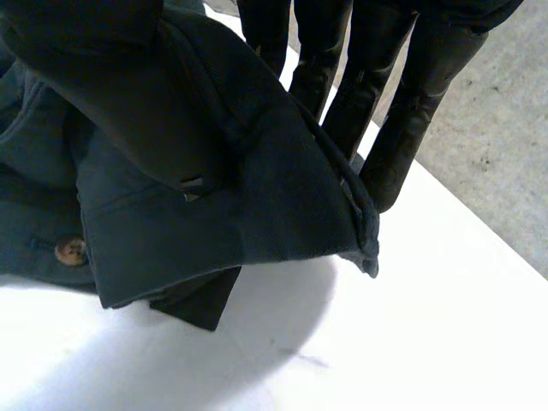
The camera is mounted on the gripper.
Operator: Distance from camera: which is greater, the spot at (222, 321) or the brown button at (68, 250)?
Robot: The spot at (222, 321).
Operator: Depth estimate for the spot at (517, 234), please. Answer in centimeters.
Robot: 56.2 centimeters.
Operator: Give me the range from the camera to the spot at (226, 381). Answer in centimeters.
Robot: 18.7 centimeters.
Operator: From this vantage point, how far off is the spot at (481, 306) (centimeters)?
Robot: 37.7 centimeters.
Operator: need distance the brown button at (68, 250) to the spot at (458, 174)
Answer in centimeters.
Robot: 61.7 centimeters.
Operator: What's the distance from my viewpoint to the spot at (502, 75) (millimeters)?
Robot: 529 millimeters.
